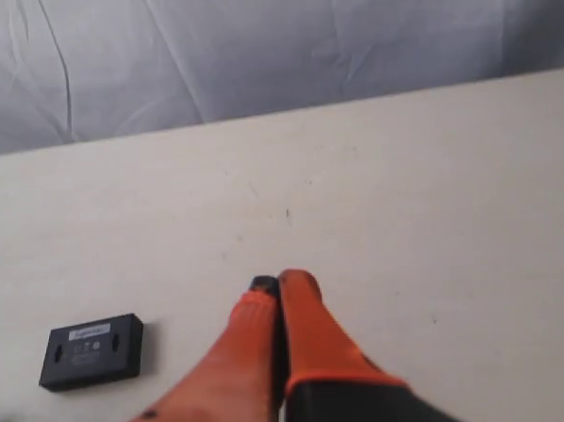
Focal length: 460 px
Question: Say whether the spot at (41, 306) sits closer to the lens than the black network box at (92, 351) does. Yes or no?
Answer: No.

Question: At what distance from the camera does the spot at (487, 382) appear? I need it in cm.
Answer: 37.0 cm.

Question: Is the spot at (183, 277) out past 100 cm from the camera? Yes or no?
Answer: No.

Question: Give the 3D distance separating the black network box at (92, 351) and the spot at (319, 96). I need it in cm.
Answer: 50.7 cm.

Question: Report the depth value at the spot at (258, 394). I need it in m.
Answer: 0.069 m.

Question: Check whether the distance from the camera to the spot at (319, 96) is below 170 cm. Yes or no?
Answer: Yes.

